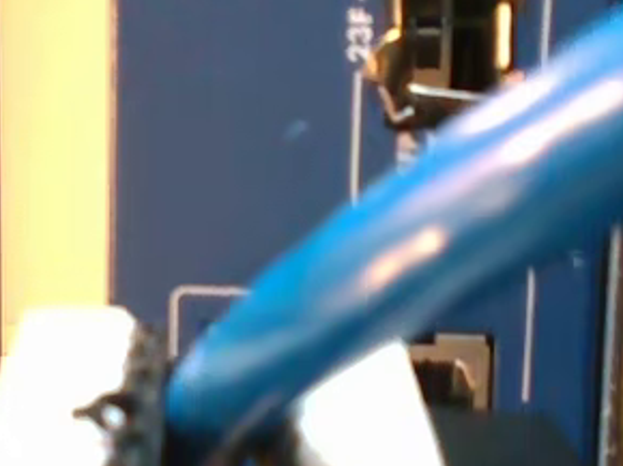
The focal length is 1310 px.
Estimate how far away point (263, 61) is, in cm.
11.3
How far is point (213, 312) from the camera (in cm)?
11.6
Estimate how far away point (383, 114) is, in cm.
11.1
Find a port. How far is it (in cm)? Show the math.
Position in the image: (447, 46)
Endpoints: (392, 21), (514, 39)
Apparent size = √((514 - 392)² + (39 - 21)²) = 123 px
Physical size ≈ 1.0 cm
Depth = focal length · physical size / apparent size = 1310 · 1.0 / 123 = 10.7 cm
